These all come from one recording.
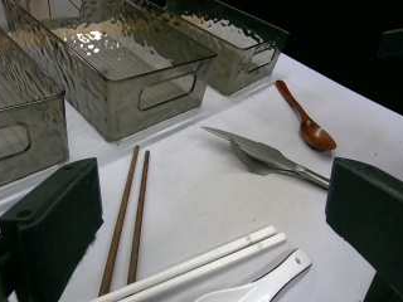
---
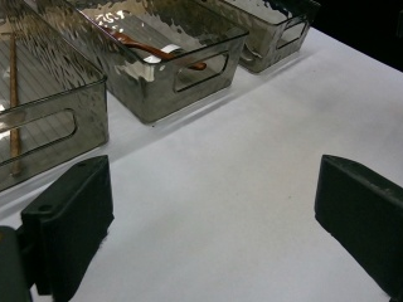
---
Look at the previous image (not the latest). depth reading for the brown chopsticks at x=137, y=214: 23.8 centimetres
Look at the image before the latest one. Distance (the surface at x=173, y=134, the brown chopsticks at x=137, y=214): 12.0 centimetres
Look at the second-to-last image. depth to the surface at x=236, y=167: 31.1 centimetres
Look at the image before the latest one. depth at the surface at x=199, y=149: 32.0 centimetres
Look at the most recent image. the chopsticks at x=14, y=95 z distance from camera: 28.9 centimetres
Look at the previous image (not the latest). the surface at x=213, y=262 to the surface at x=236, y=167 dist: 11.7 centimetres
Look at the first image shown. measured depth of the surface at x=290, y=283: 22.6 centimetres
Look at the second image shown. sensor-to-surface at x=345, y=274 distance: 22.9 centimetres
